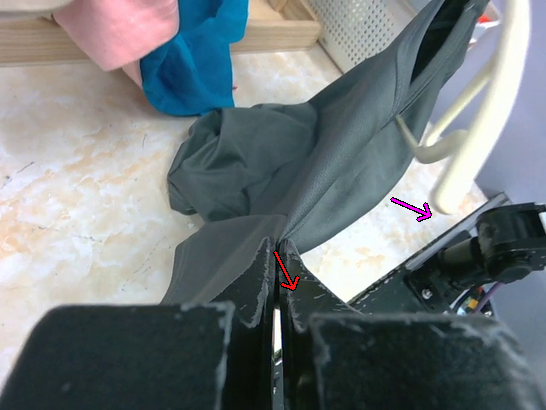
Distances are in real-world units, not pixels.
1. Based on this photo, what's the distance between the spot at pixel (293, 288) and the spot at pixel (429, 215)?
54.5 cm
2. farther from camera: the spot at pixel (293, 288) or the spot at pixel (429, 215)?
the spot at pixel (429, 215)
